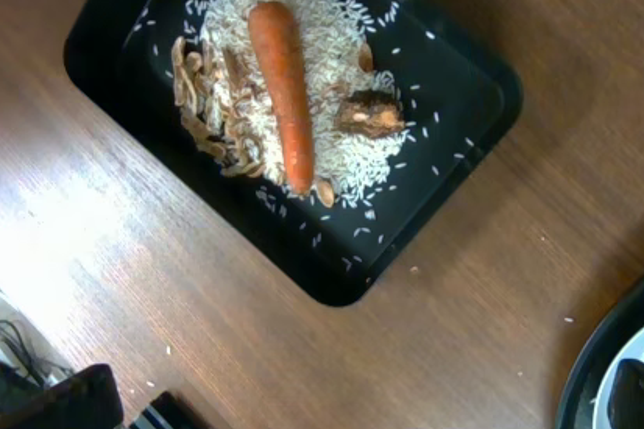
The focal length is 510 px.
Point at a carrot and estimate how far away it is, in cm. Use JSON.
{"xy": [272, 27], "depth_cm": 31.9}
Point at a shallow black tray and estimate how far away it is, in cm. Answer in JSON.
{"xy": [134, 19], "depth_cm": 37.2}
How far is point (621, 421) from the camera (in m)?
0.09
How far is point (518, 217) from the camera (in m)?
0.33
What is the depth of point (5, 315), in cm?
160.5
